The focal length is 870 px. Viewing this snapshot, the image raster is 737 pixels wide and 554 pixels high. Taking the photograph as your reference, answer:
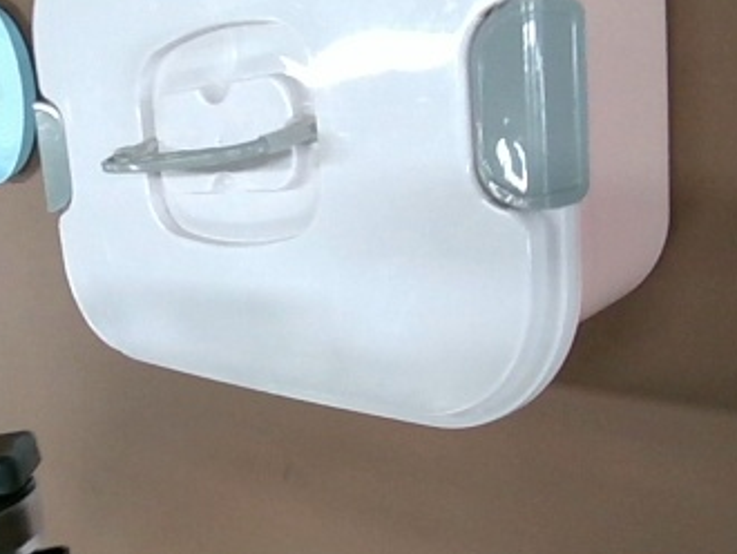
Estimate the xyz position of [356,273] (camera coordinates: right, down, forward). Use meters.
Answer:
(-0.006, -0.001, 0.351)

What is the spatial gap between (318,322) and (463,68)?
126 millimetres

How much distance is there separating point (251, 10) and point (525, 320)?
0.176m

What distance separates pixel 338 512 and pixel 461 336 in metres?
0.340

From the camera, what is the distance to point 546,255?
0.970 feet

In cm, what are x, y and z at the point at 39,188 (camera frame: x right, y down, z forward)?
(-33.2, -8.9, 84.1)

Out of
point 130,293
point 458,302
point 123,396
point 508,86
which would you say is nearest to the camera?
point 508,86

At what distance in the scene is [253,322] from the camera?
0.400 meters

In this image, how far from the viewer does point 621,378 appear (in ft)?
1.486

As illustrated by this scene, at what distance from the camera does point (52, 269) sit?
0.854 m

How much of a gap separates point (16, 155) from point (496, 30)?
0.673 meters

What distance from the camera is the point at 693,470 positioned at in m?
0.436

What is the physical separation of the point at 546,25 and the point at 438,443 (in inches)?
12.61

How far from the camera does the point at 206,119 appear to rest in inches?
15.70

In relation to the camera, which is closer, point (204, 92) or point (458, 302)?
point (458, 302)

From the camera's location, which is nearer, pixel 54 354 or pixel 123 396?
pixel 123 396

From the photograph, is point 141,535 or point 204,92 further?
point 141,535

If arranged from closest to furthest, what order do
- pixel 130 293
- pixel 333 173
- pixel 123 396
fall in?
pixel 333 173
pixel 130 293
pixel 123 396

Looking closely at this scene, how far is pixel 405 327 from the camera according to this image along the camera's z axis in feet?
1.108

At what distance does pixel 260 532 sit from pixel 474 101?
1.604ft

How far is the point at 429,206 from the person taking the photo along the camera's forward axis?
0.319m

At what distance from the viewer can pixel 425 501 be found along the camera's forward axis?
22.02 inches

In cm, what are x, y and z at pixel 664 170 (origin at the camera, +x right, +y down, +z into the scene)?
(12.9, -4.6, 40.2)
